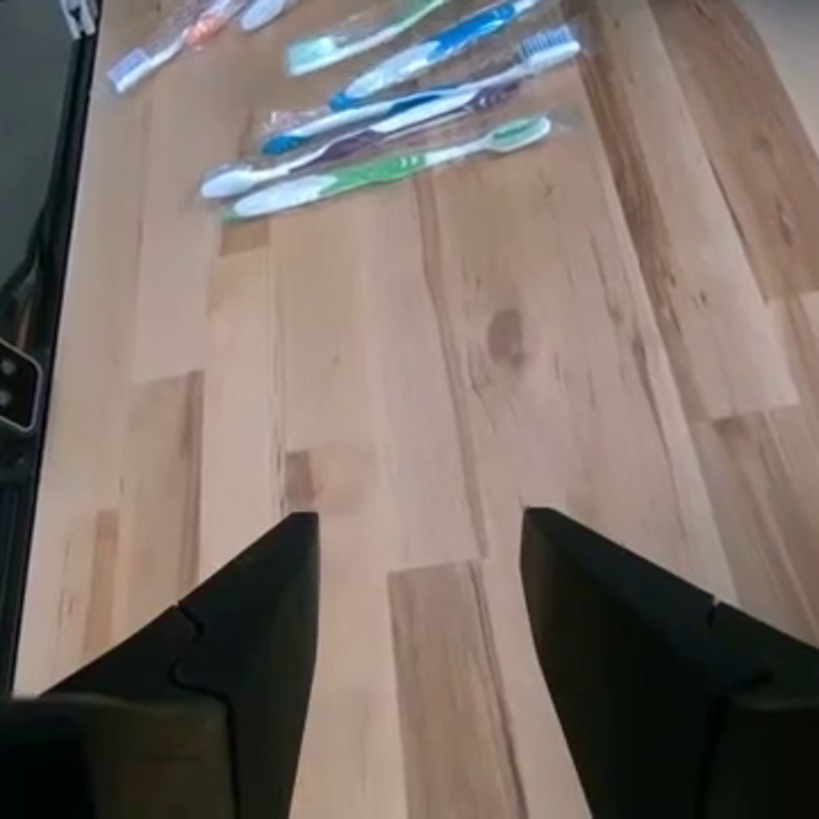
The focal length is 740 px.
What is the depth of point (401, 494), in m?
0.326
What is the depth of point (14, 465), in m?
0.393
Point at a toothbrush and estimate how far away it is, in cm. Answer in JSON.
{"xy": [517, 135], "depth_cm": 38.8}
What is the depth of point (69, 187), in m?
0.484
